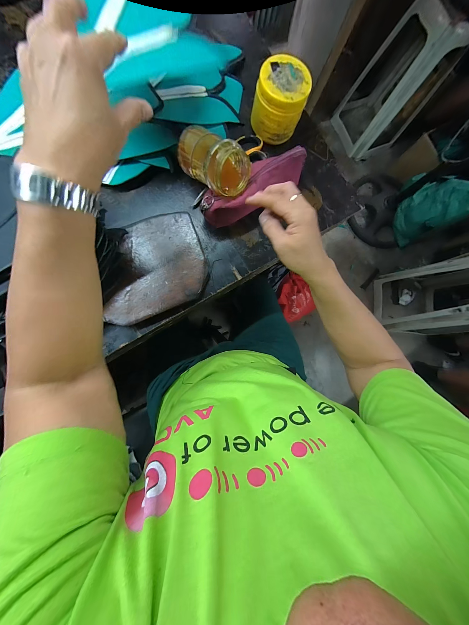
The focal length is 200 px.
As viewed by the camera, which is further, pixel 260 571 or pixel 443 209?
pixel 443 209

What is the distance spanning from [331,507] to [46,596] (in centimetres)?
19.2

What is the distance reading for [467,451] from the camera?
17.4 centimetres

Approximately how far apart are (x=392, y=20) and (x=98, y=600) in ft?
7.394

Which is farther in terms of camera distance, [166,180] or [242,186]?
[166,180]

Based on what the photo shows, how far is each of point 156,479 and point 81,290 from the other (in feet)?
0.642

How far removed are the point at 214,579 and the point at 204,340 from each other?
1.002 metres

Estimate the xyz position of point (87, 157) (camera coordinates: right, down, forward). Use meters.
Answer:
(-0.122, -0.128, 0.169)

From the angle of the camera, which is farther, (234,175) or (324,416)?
(234,175)

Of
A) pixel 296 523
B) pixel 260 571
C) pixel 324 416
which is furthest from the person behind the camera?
pixel 324 416

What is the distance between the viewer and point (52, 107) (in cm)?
15.0

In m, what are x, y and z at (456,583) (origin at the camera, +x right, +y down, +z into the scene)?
(0.128, 0.157, 0.118)

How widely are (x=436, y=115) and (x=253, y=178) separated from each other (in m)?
1.717

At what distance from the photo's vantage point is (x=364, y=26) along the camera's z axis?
128.6cm

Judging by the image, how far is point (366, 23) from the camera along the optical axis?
1.270m

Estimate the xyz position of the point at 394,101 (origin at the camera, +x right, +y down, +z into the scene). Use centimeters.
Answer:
(83.2, -110.0, 106.5)

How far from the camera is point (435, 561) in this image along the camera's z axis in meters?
0.126

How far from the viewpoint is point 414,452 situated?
17.9 cm

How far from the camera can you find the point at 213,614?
0.120 metres

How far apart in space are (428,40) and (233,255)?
1.419 m

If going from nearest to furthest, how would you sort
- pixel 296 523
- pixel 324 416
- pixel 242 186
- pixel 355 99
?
pixel 296 523 → pixel 324 416 → pixel 242 186 → pixel 355 99

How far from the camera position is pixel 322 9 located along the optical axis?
97.9 centimetres

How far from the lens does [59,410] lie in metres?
0.182
